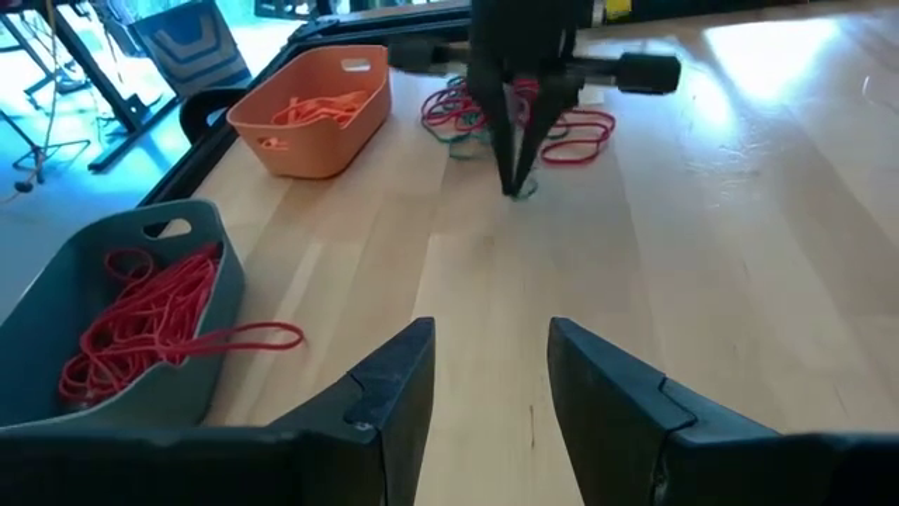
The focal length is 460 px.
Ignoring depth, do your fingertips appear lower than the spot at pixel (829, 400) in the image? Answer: No
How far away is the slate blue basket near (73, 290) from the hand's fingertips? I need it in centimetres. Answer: Approx. 31.2 cm
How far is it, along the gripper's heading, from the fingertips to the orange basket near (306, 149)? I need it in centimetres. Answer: Approx. 28.7 cm
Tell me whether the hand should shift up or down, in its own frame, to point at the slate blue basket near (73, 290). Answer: Down
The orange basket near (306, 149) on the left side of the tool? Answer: Yes
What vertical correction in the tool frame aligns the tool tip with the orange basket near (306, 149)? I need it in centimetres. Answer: Up: 1.1 cm
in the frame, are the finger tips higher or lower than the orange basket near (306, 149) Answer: Lower
